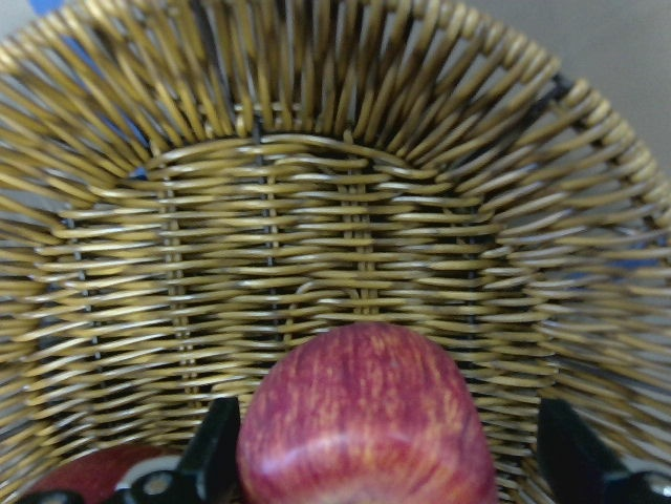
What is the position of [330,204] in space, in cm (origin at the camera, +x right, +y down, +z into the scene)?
(-0.5, -1.6, 16.8)

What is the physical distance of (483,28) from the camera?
0.113m

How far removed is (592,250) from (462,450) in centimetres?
8.1

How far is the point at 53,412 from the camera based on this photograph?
17.6 cm

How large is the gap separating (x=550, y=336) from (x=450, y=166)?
73 mm

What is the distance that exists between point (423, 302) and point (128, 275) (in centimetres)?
10.5

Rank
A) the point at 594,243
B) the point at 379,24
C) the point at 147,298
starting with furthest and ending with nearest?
the point at 147,298 → the point at 594,243 → the point at 379,24

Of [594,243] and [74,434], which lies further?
[74,434]

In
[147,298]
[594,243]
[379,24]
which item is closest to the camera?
[379,24]

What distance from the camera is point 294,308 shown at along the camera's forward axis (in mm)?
177

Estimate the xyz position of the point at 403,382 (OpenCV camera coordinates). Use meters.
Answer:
(0.014, 0.031, 0.115)

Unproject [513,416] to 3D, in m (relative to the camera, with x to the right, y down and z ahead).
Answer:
(0.066, 0.064, 0.191)

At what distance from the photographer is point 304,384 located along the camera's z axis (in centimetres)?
11.9

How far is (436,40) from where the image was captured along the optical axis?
0.401 feet

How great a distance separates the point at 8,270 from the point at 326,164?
4.31 inches

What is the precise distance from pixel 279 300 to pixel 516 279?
0.276 feet

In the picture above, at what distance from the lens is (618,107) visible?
162 mm

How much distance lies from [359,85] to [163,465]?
11.1 centimetres

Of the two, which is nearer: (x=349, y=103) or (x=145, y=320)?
(x=349, y=103)

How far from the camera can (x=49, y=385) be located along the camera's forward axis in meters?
0.174

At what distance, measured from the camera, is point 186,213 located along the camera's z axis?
165 millimetres

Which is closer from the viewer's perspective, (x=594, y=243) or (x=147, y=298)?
(x=594, y=243)

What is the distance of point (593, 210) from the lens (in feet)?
0.475
